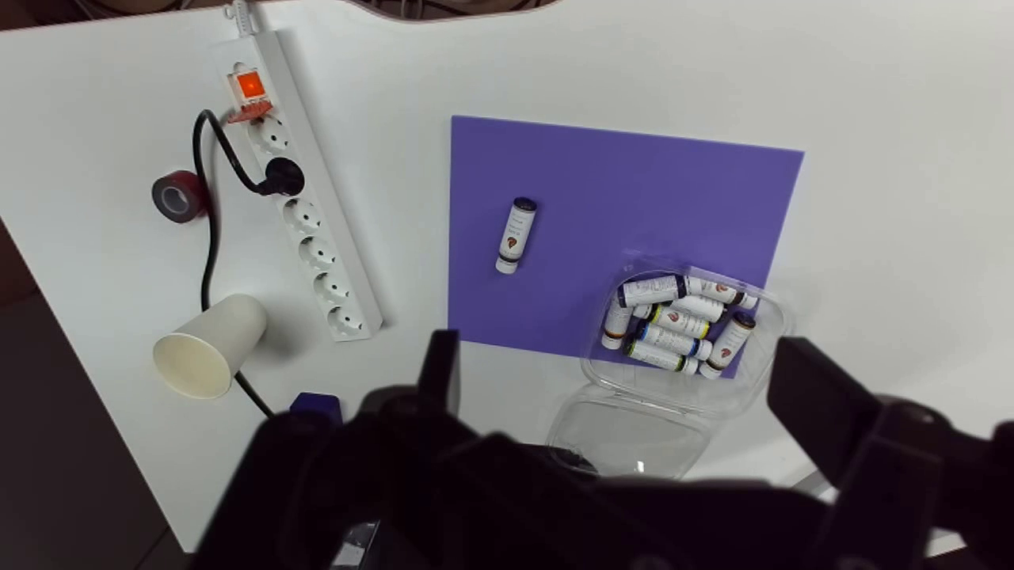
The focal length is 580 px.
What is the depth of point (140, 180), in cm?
63.8
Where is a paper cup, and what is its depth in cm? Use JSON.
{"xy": [230, 333], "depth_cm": 63.4}
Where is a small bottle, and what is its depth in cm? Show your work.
Location: (514, 236)
Endpoints: (504, 273), (527, 198)
Apparent span = sqrt((527 - 504)^2 + (273 - 198)^2) = 78 px
True span: about 8.3 cm
Distance from the camera = focal length * true span / apparent span = 580 * 8.3 / 78 = 61.7 cm
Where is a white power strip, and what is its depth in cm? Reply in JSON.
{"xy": [316, 199], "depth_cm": 57.8}
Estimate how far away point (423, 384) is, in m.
0.127
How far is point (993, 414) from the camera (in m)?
0.627
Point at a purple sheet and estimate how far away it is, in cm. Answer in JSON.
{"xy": [554, 174], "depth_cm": 56.7}
